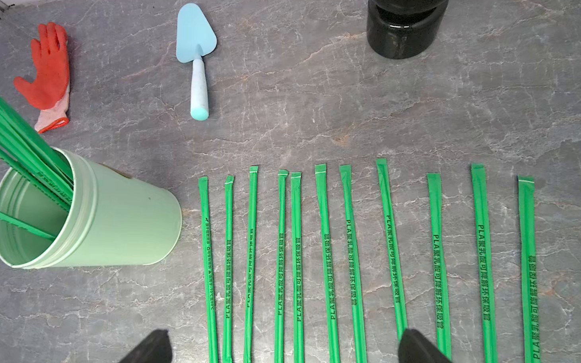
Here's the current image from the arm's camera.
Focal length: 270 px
> Estimate how far from the lens point (x=414, y=213) is. Give it in cm. Number only.
31.2
> Say the depth of point (x=72, y=187). Give it in cm. Number only.
25.6
> Which is farther away in this picture, point (x=169, y=12) or point (x=576, y=241)?
point (x=169, y=12)
> Give me the range from the camera to point (x=261, y=321). Give it in cm. Number only.
31.6
> What's the spatial distance between point (x=261, y=321) and point (x=576, y=241)? Give it in cm. Number only.
33.8
> Depth reading at point (x=256, y=342)? Give it in cm. Number only.
31.1
